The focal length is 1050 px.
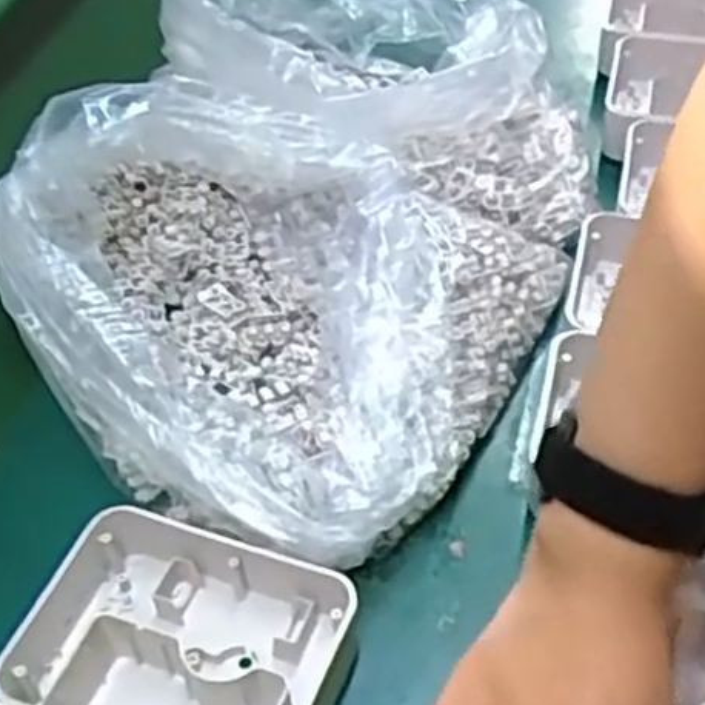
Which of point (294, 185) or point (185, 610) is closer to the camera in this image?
point (185, 610)

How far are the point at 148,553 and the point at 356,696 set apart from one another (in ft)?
0.382

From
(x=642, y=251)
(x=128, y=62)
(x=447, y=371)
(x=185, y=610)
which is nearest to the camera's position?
(x=642, y=251)

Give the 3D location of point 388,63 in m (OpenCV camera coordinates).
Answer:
(0.025, -0.201, 0.729)

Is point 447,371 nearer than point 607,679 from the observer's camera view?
No

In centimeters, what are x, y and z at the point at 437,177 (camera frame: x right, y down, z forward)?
(5.1, -10.4, 62.1)

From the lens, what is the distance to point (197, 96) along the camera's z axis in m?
0.555

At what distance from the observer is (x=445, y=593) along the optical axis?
1.614ft

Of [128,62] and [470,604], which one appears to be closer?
[470,604]

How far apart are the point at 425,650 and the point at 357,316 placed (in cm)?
16.2

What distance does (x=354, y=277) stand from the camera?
0.545 meters

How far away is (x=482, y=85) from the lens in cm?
62.2

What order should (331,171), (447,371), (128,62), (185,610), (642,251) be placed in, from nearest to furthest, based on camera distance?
(642,251) → (185,610) → (447,371) → (331,171) → (128,62)

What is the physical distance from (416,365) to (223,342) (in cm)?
11.4

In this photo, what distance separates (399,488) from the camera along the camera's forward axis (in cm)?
47.3

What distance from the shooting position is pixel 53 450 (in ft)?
1.828

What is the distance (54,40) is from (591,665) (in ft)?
2.149

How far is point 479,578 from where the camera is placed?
1.631 feet

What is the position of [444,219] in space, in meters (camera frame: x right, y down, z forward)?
(0.051, -0.075, 0.588)

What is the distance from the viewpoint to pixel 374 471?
0.471 m

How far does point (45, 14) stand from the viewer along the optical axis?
0.823 meters

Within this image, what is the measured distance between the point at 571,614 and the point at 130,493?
0.238m

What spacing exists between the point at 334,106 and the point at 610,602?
32.9 cm
